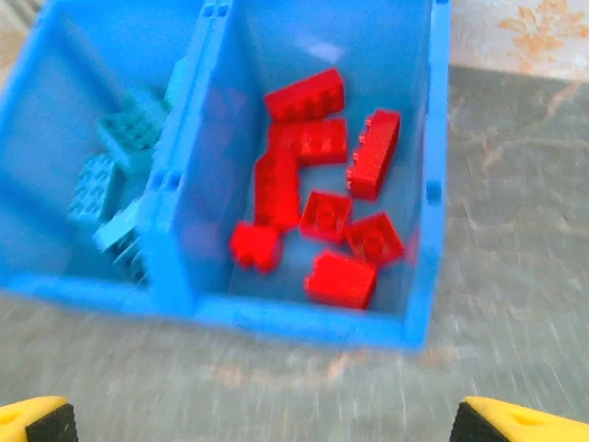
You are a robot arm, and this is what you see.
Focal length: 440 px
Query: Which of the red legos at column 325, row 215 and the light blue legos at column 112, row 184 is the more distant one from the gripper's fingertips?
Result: light blue legos
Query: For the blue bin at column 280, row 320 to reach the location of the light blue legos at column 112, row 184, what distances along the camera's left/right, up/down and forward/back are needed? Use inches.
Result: left by 5.6, up by 4.0 and forward by 4.5
